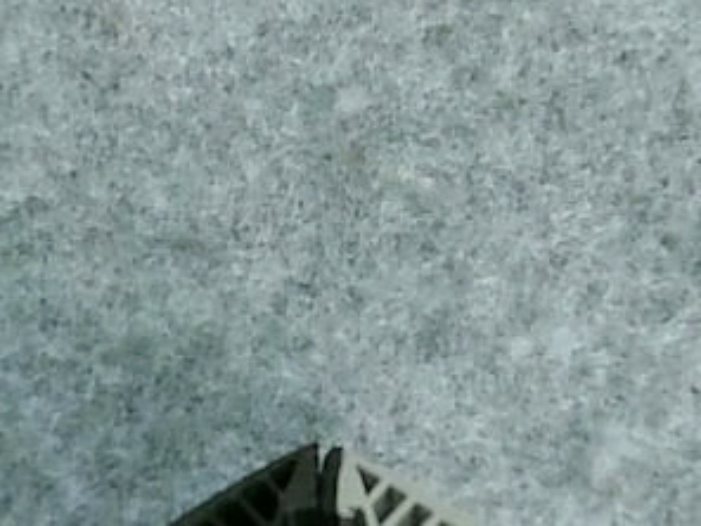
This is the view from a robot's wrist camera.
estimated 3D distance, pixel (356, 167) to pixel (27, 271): 43 mm
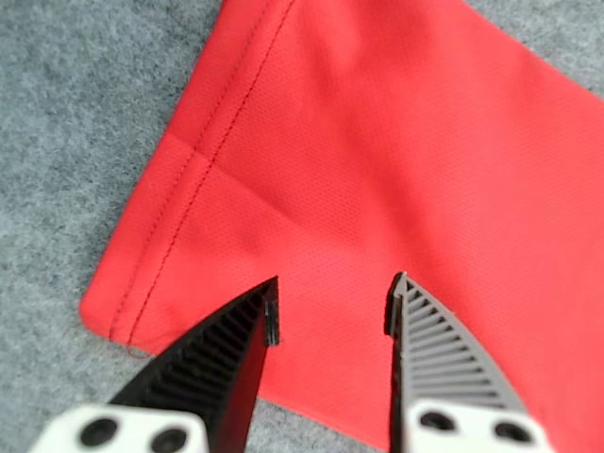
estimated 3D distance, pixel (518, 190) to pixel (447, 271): 42 mm
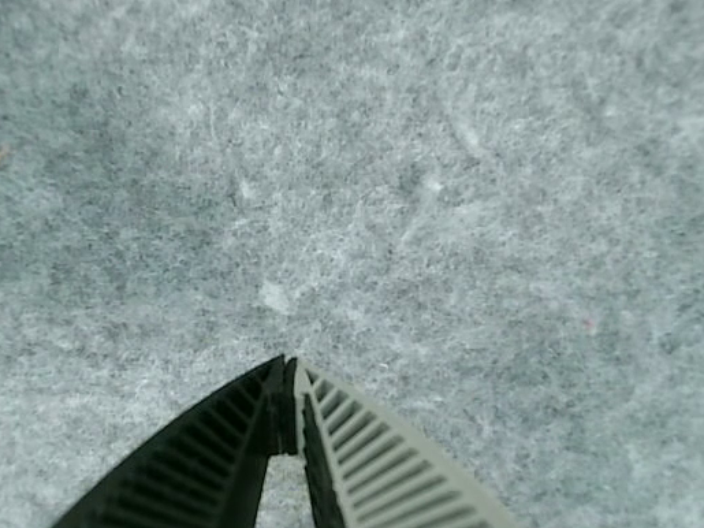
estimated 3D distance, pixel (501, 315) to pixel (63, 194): 92 mm
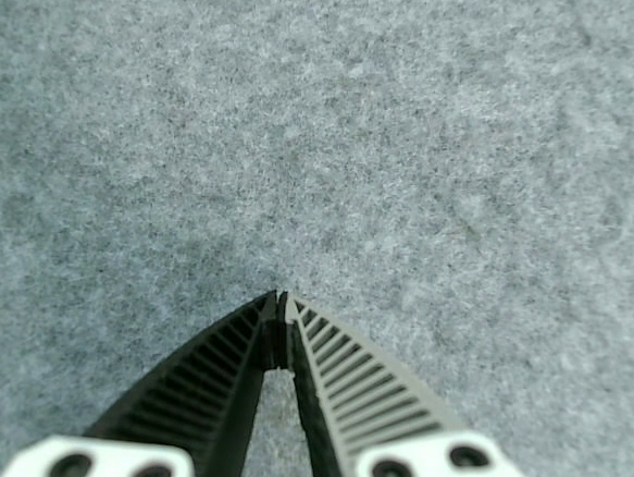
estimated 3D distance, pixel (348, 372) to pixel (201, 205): 70 mm
